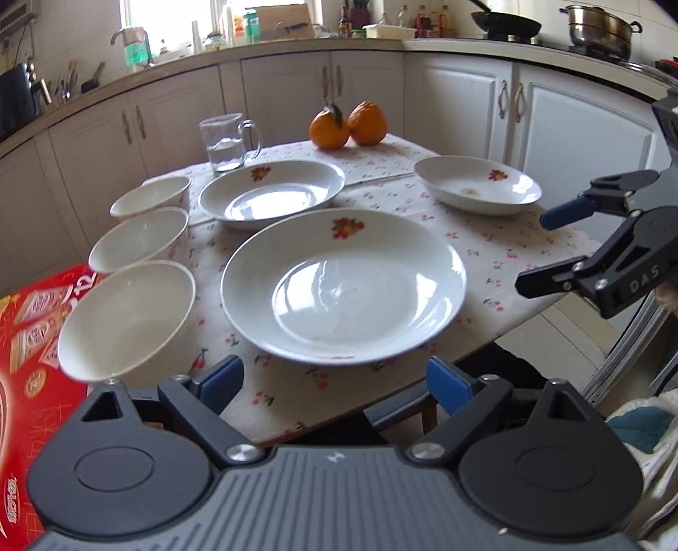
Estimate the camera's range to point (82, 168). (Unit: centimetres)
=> About 89.3 centimetres
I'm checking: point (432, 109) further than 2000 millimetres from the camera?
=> No
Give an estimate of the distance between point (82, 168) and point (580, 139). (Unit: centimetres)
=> About 174.4 centimetres
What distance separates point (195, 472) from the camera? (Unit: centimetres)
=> About 5.0 centimetres
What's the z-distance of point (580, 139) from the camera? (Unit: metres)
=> About 0.644 metres
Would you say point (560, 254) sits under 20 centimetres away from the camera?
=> No
